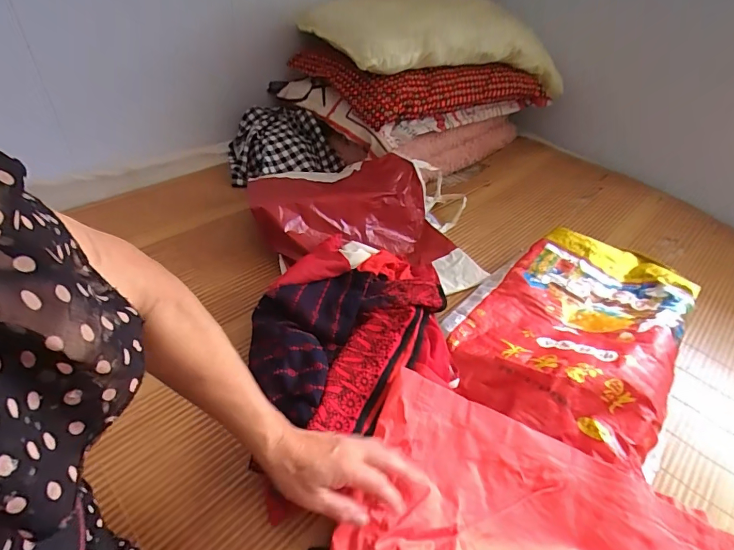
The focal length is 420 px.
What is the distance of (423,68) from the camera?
36.55 inches

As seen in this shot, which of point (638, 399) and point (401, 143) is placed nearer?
point (638, 399)

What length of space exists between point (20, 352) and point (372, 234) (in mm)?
659

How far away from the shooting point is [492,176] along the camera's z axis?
109.3 centimetres

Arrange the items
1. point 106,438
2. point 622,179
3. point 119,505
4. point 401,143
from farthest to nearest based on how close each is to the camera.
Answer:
point 622,179
point 401,143
point 106,438
point 119,505

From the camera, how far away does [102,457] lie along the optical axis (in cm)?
46.9

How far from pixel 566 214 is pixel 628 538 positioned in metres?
0.712

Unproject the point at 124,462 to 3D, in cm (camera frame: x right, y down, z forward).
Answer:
(-27.3, 21.0, 46.6)

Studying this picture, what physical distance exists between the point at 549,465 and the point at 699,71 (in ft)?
4.647

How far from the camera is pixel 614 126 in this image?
4.506ft

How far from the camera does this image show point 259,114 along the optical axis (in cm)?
102.1

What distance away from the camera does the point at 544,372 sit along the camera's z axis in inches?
21.05

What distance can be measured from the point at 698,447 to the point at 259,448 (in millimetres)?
575

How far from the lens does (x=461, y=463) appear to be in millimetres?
467

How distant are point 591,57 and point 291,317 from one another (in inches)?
43.76

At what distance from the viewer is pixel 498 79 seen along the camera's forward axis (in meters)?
1.000

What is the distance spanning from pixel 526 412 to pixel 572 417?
5.7cm

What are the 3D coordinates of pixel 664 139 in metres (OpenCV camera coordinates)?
(1.013, -0.464, 1.418)

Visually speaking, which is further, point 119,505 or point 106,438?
point 106,438

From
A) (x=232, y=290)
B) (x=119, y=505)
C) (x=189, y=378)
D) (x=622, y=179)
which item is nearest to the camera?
(x=189, y=378)

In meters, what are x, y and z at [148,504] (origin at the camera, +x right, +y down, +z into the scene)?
(-0.230, 0.243, 0.438)

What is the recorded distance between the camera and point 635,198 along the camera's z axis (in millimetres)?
1041

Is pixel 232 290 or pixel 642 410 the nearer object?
pixel 642 410
